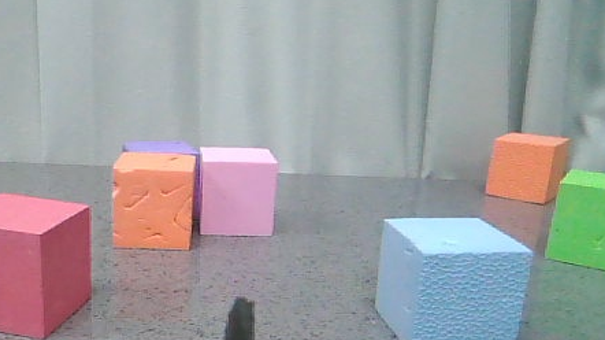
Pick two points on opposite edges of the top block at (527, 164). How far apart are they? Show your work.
Physical size ≈ 6.7 cm
Endpoints: (523, 200), (532, 135)
Apparent size = √((532 − 523)² + (200 − 135)²) = 66 px
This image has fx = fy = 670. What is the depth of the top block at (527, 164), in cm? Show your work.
Distance from the camera = focal length × physical size ÷ apparent size = 670 × 6.7 ÷ 66 = 68.0 cm
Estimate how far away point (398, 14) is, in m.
0.737
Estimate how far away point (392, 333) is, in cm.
38.8
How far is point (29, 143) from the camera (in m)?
0.781
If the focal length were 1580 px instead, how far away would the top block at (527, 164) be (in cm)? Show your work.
Distance from the camera = focal length × physical size ÷ apparent size = 1580 × 6.7 ÷ 66 = 160.4 cm
